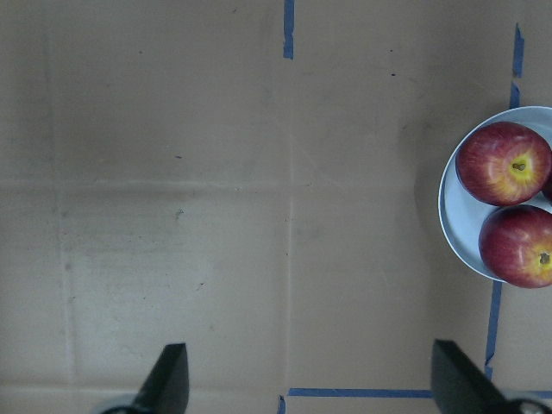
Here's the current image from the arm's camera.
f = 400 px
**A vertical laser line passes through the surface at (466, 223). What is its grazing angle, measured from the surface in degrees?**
89

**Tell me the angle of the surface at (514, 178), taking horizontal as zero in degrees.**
5

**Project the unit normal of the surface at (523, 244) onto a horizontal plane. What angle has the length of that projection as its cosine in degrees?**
60

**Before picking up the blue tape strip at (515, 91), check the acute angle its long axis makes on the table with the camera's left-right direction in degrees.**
88

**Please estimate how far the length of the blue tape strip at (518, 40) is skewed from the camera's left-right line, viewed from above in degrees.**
87

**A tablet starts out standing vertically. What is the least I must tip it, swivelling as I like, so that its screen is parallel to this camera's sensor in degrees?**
82

